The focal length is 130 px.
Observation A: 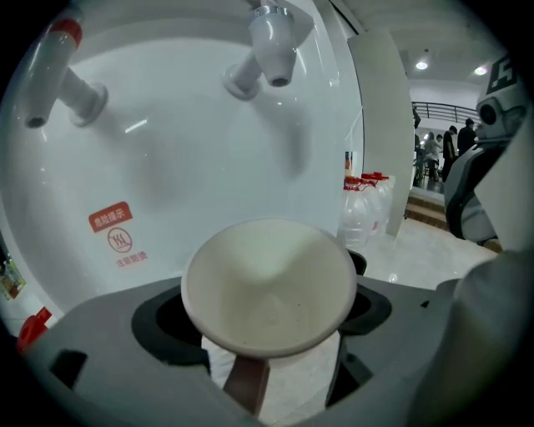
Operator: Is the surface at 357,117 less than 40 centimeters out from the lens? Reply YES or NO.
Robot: NO.
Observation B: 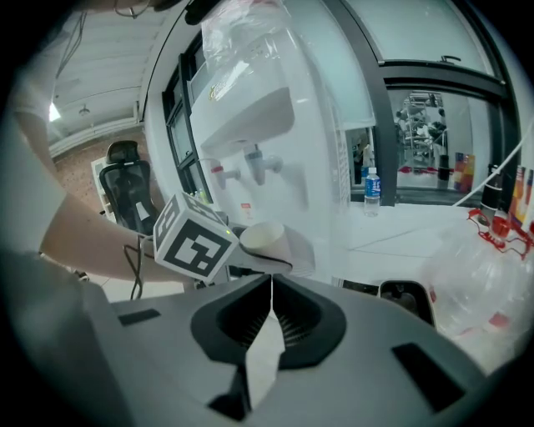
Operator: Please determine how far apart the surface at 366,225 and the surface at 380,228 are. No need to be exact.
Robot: 6 centimeters.
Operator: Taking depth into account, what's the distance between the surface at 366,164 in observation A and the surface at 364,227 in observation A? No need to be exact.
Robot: 71 centimeters.
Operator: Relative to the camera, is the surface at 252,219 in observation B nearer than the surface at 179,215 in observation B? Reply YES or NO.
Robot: NO.
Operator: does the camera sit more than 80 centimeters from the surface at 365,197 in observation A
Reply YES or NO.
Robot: NO.
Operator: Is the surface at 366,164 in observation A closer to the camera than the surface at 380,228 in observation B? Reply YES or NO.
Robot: NO.
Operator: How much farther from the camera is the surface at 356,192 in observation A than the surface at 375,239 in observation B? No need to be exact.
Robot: 14 centimeters.
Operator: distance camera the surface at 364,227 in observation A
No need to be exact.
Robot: 51 centimeters.
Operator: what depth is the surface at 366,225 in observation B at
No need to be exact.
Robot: 43 centimeters.
